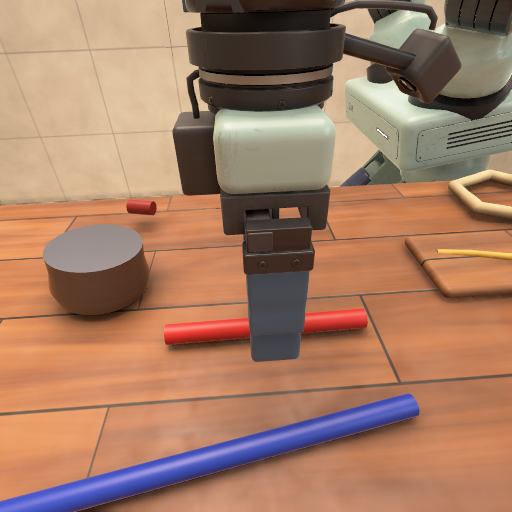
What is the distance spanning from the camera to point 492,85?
0.519 meters

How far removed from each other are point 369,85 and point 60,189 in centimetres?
195.9

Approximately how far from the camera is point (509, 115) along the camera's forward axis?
555 millimetres

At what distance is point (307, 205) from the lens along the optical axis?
0.149 metres

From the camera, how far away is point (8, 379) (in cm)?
24.6

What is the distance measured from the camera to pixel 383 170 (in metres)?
0.858

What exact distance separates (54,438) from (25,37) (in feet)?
6.737

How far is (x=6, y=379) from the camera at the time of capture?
24.6 centimetres

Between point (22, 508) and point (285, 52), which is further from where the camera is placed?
point (22, 508)

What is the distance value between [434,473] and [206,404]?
0.464 ft

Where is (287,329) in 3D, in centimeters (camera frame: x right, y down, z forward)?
(1.7, 3.9, 17.7)

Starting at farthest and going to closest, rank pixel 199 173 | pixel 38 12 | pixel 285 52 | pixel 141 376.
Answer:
pixel 38 12 > pixel 141 376 > pixel 199 173 > pixel 285 52

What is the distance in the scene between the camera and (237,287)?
1.047 feet

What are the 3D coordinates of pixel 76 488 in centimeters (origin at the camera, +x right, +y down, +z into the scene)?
(-9.5, 12.3, 17.7)

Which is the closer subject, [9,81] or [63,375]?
[63,375]

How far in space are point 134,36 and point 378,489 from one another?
1.982 metres

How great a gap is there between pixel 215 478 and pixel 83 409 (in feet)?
0.337

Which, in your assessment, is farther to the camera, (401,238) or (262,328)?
(401,238)

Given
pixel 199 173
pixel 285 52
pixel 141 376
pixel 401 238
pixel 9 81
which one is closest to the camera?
pixel 285 52

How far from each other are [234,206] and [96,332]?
0.659 ft

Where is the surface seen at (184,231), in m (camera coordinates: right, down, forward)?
(-0.086, -0.029, 0.402)

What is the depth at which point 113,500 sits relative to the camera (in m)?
0.178

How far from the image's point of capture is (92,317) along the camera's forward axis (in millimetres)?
293
